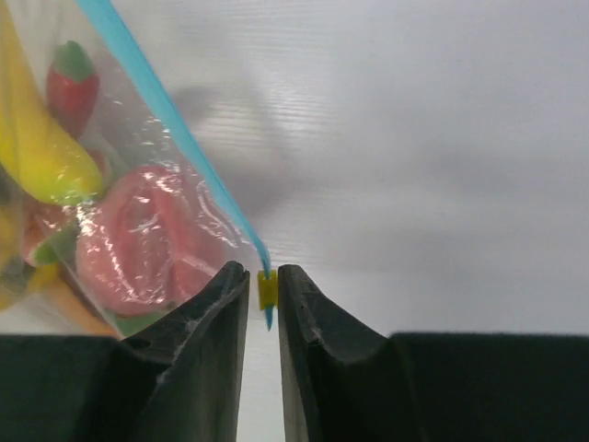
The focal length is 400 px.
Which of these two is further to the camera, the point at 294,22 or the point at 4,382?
the point at 294,22

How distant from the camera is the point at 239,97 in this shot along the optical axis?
11.22 inches

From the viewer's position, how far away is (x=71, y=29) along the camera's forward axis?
0.916 ft

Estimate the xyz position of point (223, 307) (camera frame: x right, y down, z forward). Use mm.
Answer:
(-17, 21, 95)

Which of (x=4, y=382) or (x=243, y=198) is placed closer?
(x=4, y=382)

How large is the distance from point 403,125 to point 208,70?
0.473ft

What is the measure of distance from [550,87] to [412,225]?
12.1 centimetres

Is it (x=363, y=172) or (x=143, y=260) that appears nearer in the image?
(x=143, y=260)

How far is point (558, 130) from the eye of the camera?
265 millimetres

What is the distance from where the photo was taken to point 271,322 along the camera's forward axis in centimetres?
31.4

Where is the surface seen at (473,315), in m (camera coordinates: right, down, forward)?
(0.129, 0.068, 0.294)

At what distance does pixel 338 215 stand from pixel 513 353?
258 millimetres

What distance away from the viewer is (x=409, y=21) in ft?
0.86

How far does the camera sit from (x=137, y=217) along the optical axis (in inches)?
8.84

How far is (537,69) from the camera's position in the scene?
260mm

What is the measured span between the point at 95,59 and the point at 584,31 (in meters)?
0.32

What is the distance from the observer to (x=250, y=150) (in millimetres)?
291

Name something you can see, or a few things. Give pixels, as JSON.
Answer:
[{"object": "zipper", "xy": [158, 110]}, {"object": "yellow slider", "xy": [266, 288]}]
